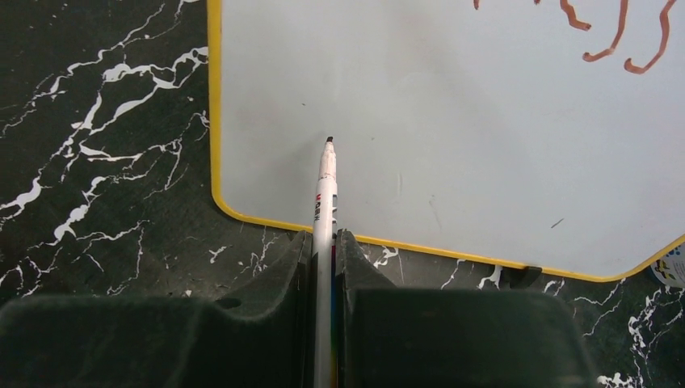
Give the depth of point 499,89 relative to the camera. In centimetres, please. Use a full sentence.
In camera coordinates, point 499,89 has a depth of 18.4 centimetres.
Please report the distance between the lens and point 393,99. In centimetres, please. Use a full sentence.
The z-distance from the camera to point 393,99 is 19.0 centimetres.
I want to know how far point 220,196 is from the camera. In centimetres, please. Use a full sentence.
Looking through the camera, point 220,196 is about 24.1 centimetres away.
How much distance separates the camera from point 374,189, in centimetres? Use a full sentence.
Along the camera's viewing axis, point 374,189 is 23.6 centimetres out.
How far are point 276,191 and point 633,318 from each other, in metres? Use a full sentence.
The Euclidean distance from point 276,191 to point 633,318 measures 0.373 metres.
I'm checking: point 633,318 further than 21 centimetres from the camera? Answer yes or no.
Yes.
